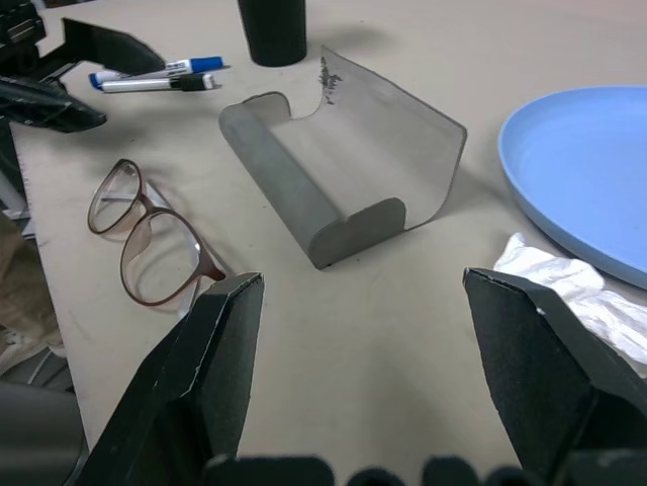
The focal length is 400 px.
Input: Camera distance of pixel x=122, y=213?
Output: approximately 9 inches
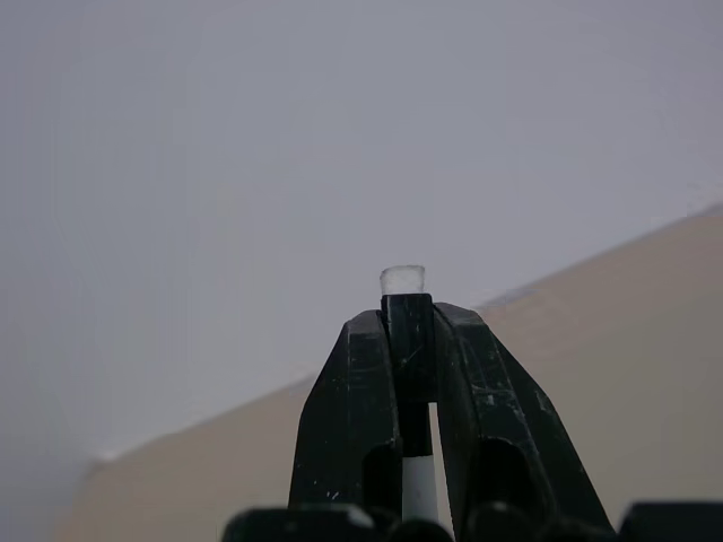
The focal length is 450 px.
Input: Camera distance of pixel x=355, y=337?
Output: approximately 3 inches
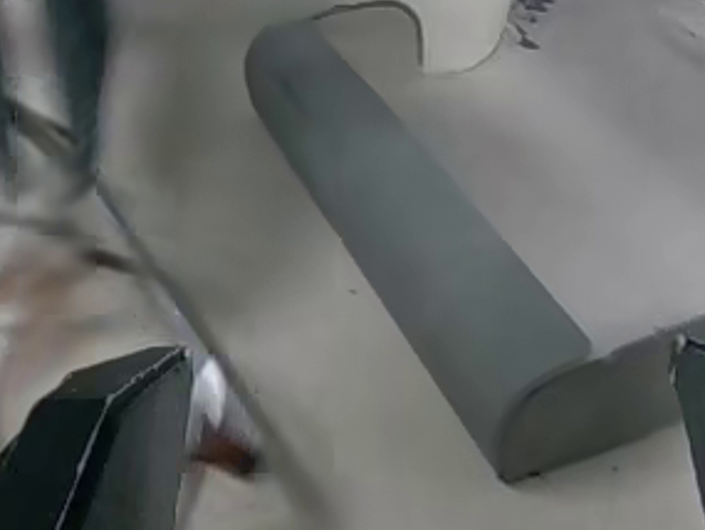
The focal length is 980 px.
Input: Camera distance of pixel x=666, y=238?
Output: approximately 9 inches
